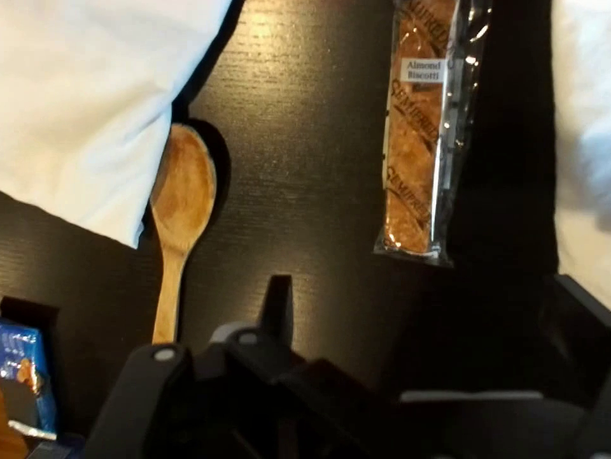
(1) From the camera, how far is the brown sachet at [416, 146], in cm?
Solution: That's 22.7 centimeters.
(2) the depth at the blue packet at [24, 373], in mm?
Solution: About 409 millimeters.
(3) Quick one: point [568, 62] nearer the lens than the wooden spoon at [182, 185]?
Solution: Yep
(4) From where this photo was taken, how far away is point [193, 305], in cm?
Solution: The depth is 34.5 centimeters.
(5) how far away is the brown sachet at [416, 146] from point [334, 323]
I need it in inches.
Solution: It's about 5.6 inches.
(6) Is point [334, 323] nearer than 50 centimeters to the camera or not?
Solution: Yep
